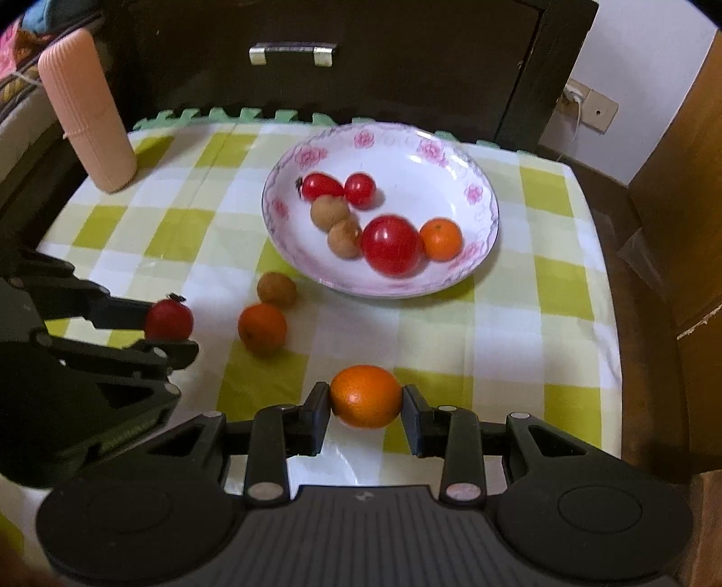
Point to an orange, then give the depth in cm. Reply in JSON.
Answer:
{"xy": [365, 396], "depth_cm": 13.4}

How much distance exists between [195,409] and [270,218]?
0.479 ft

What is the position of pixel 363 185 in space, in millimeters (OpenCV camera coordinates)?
(0, -102, 253)

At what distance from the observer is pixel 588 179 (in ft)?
2.21

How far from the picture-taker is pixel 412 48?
0.820 feet

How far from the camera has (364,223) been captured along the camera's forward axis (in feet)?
0.87

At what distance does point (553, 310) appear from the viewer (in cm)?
24.5

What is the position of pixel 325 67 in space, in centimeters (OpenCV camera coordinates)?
(-4.1, -26.0, 28.4)

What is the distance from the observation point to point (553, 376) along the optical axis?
0.732 ft

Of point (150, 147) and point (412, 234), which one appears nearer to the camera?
point (412, 234)

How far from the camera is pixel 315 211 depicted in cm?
24.4

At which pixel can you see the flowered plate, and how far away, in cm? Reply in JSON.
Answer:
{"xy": [451, 153], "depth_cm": 27.2}

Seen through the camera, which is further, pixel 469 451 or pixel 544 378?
pixel 544 378

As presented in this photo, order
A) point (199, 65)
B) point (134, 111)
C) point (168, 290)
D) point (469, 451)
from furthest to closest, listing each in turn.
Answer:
1. point (134, 111)
2. point (199, 65)
3. point (168, 290)
4. point (469, 451)

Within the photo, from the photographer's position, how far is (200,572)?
3.3cm

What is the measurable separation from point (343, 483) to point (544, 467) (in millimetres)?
159

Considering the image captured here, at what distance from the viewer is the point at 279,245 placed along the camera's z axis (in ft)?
0.73

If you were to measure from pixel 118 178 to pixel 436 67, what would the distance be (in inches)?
13.84

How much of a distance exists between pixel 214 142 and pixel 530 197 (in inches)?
13.52
